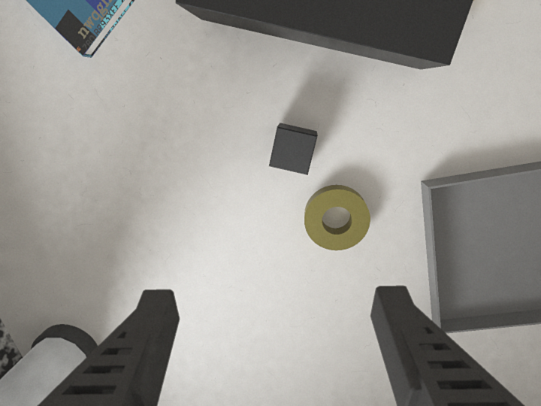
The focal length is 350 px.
The block at (293, 148) lies to the gripper's right.
The lateral offset of the roll of tape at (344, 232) from the gripper fingertips is 80 mm to the right.
The TCP must translate sideways to align with the surface at (516, 190), by 255 mm to the right.
The fingertips would draw even with the block at (293, 148) after a forward move of 237 mm.
The z-distance from the camera to the roll of tape is 384 mm.
